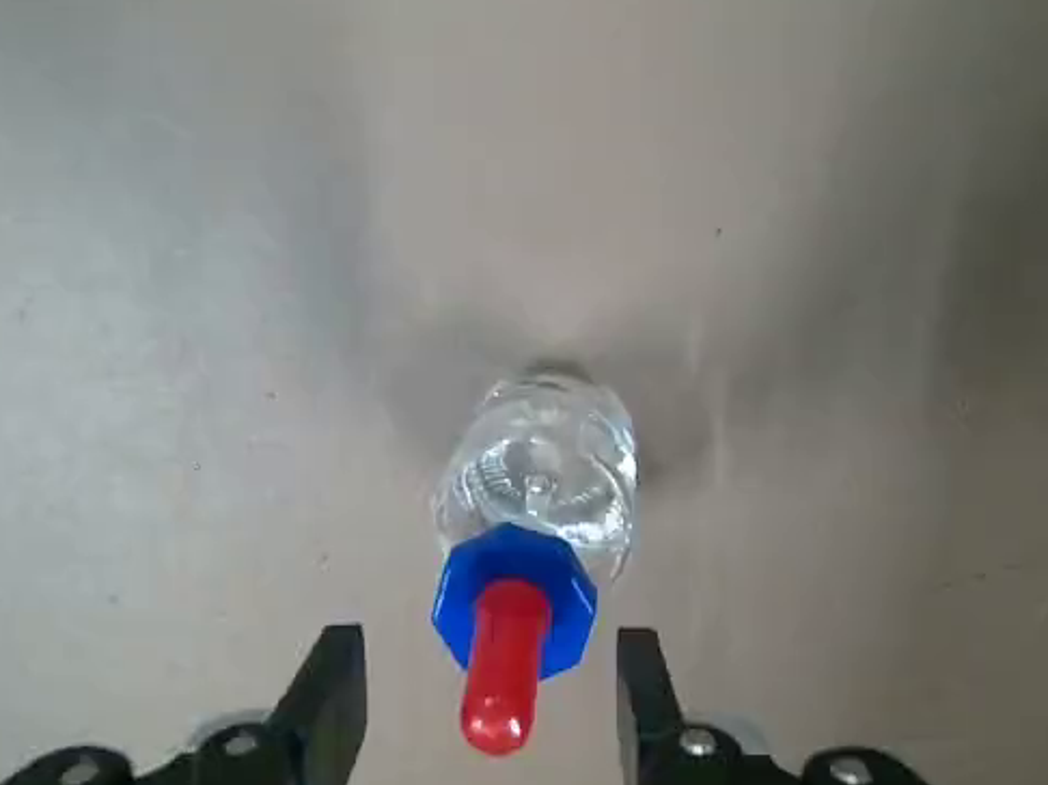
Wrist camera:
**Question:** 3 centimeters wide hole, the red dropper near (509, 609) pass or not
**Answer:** yes

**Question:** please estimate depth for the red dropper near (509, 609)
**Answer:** 16.9 centimeters

